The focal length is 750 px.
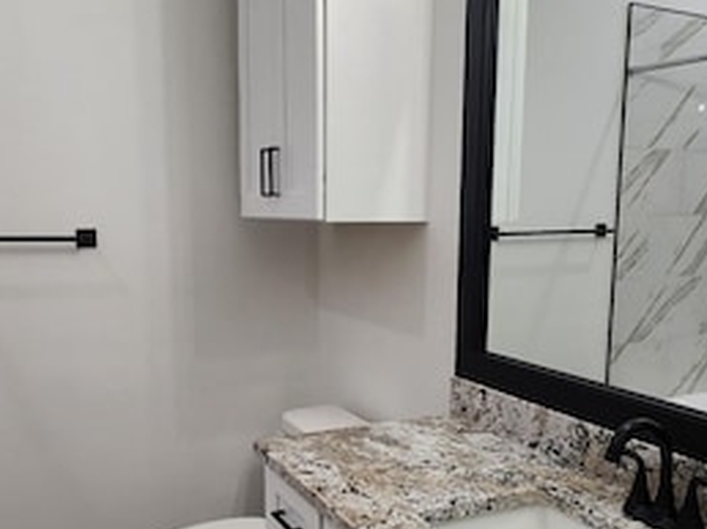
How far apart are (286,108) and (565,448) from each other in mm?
1074

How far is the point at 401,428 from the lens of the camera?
1.74m

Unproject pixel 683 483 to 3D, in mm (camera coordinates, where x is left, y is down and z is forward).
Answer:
(-566, 382, 1261)

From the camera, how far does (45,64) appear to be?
84.9 inches

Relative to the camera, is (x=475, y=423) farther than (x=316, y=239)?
No

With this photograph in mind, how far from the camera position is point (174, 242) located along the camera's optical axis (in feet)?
7.74

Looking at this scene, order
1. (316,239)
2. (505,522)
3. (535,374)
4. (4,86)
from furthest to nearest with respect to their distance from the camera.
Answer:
(316,239)
(4,86)
(535,374)
(505,522)

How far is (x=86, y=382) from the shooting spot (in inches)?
89.2

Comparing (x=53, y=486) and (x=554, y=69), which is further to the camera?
(x=53, y=486)

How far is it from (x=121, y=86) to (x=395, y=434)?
4.37 feet

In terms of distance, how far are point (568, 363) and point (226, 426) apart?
4.28 ft

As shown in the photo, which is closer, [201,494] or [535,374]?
[535,374]

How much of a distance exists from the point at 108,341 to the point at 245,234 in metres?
0.55

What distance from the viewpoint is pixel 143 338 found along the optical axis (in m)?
2.34

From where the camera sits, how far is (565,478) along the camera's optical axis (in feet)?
4.67

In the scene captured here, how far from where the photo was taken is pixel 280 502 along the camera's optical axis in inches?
60.3

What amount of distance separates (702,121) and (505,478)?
0.77 metres

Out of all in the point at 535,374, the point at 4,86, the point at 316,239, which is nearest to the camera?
the point at 535,374

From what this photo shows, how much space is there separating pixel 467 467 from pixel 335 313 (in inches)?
41.7

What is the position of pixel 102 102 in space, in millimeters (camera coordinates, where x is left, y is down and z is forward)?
(743, -465, 2235)

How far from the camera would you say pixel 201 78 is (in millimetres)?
2361

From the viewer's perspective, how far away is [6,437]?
7.11 ft

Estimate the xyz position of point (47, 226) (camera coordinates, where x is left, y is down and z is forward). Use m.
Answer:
(0.90, -0.10, 2.19)
